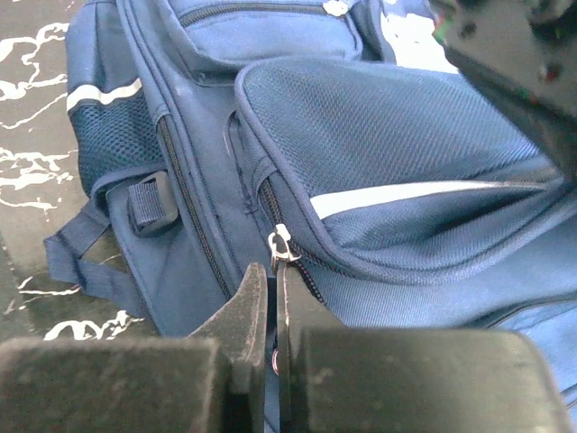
Q: Gripper aimed at the bag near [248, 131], within 1 centimetre? Answer yes or no.
A: No.
Q: whats the distance gripper tips -> the silver zipper slider near [279, 236]
Reply in plain English.
A: From the end effector fingertips to the silver zipper slider near [279, 236] it is 1.4 centimetres.
Q: fingertips to the bag, forward component along the approach axis only? Reply in plain English.
A: Moving straight along its axis, the tool tip reaches the level of the bag after 5.4 centimetres.
